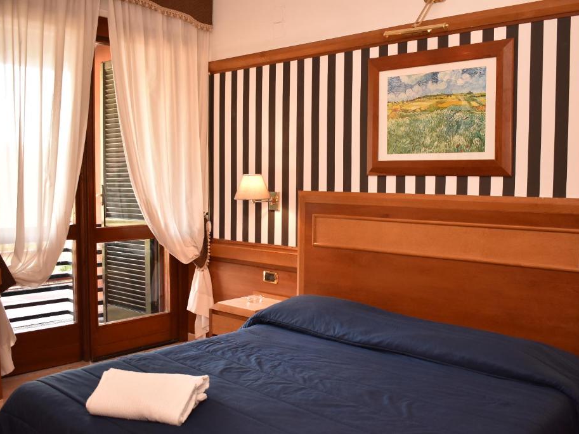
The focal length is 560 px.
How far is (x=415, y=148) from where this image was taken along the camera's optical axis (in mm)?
3197

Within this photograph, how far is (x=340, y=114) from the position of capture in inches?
140

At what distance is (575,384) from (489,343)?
0.37 meters

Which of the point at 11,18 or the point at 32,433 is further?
the point at 11,18

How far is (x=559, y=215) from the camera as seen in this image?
268 cm

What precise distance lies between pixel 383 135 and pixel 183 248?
5.84 feet

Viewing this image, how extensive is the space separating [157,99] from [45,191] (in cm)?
104

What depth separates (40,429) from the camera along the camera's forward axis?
2024 millimetres

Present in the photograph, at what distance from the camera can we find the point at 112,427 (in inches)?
74.1

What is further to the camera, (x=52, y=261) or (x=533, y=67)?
(x=52, y=261)

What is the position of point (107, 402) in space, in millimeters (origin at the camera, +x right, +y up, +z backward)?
(-631, -642, -1966)

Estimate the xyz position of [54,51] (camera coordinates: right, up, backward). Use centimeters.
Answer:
(-147, 104, -354)

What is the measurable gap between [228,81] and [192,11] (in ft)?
1.92

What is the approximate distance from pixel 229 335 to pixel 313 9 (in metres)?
2.18

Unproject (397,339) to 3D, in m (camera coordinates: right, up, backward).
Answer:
(0.51, -0.58, -2.65)

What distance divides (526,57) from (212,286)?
2.77m

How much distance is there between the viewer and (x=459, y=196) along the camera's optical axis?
303 centimetres

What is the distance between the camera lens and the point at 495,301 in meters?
2.87

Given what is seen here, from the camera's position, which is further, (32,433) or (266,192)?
(266,192)

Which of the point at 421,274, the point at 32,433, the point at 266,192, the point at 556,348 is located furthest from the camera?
the point at 266,192

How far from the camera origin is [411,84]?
3.19 m

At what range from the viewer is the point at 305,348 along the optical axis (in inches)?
108

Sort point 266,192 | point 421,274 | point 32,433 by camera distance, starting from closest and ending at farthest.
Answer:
point 32,433
point 421,274
point 266,192
